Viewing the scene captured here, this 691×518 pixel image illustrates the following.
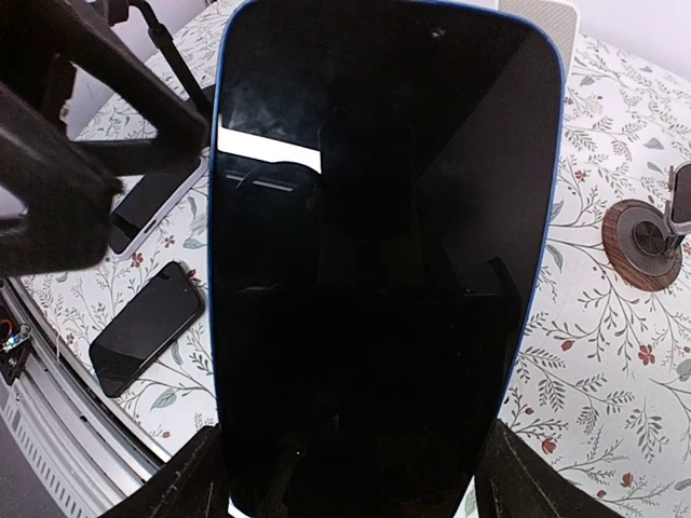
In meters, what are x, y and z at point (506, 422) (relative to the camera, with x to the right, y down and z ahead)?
(0.118, 0.122, 0.236)

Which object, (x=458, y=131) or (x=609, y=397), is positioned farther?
(x=609, y=397)

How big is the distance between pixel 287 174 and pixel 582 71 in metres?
0.492

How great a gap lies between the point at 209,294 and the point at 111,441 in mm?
331

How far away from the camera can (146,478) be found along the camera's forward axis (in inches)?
10.14

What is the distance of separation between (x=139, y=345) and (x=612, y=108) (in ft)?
1.905

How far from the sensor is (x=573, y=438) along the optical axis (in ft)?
0.716

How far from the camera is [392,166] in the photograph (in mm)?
67

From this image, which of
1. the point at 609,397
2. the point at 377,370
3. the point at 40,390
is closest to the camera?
the point at 377,370

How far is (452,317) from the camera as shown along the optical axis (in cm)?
7.4

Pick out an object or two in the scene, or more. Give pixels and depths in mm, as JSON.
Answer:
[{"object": "blue-edged phone", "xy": [389, 259], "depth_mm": 72}]

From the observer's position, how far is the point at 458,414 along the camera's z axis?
8.1 cm

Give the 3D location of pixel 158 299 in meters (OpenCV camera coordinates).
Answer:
(-0.183, 0.041, 0.324)

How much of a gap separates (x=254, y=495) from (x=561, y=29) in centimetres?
31.8

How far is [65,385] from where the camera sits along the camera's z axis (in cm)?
31.0

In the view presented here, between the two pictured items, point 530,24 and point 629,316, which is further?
point 629,316

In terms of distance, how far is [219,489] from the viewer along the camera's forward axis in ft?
0.271

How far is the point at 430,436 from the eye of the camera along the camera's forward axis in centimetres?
8.2
